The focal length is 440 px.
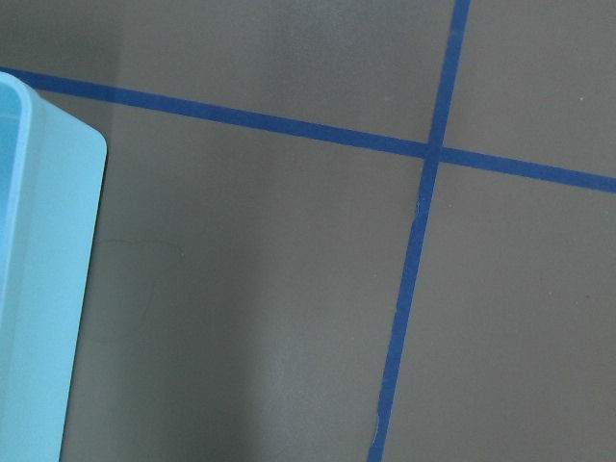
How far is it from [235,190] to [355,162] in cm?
8.5

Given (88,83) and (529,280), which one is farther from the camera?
(529,280)

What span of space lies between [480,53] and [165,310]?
0.281 metres

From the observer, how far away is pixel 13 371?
0.222 metres

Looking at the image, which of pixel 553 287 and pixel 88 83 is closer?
pixel 88 83

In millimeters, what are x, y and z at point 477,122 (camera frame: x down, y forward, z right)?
(-74, 308, 118)

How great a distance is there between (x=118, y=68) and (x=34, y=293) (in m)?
0.155

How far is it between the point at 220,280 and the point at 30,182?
0.445ft

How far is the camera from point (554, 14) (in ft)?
1.002

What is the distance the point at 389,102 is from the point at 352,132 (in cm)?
3.2

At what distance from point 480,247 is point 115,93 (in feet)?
0.891

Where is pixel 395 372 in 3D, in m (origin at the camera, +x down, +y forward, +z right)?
(0.103, 0.319, 0.062)

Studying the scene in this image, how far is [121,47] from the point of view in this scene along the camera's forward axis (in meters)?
0.294

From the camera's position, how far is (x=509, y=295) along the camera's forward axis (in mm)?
319

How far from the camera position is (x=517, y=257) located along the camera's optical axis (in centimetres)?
31.7

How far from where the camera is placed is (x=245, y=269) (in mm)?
308

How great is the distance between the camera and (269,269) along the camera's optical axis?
12.17 inches

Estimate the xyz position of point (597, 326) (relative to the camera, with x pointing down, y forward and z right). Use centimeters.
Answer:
(7.1, 32.3, 21.1)

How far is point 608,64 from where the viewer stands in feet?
1.015

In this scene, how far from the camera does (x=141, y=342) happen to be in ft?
1.012
